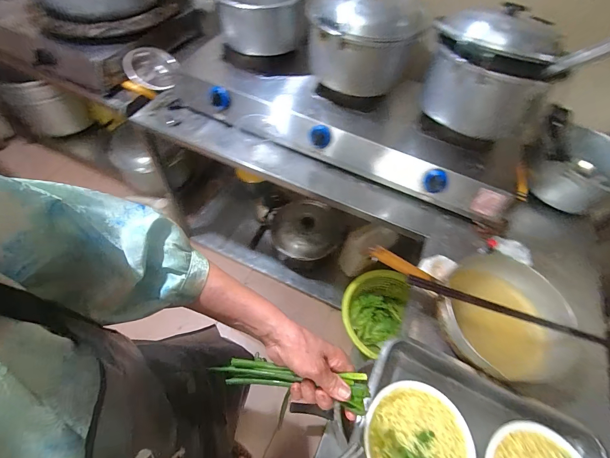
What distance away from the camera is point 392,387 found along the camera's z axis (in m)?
0.520

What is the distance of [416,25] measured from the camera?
68.2cm

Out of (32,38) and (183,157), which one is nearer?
(32,38)

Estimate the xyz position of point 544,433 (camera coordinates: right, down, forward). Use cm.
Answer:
(38.4, 32.8, 50.1)

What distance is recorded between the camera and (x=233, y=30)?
2.920 feet

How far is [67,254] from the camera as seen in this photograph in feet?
0.870

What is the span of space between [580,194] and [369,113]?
578 mm

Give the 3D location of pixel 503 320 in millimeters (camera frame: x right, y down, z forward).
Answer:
(396, 181, 622)

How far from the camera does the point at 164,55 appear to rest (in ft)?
3.300

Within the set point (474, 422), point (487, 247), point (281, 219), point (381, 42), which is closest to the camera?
point (474, 422)

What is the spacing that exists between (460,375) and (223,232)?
119.5 cm

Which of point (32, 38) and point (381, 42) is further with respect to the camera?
point (32, 38)

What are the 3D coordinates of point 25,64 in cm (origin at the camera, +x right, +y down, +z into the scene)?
(-91.6, -54.1, 102.3)

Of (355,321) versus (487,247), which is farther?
(355,321)

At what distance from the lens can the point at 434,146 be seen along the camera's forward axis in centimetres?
79.6

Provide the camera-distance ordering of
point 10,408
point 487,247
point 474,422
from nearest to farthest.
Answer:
point 10,408 → point 474,422 → point 487,247

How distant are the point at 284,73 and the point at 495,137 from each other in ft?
1.940

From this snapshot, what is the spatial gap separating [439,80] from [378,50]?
155 mm

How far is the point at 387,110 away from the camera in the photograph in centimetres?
83.3

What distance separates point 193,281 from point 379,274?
40.19 inches

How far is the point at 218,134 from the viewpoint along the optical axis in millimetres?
906

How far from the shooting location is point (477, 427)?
1.787ft

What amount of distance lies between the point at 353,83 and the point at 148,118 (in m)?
0.590
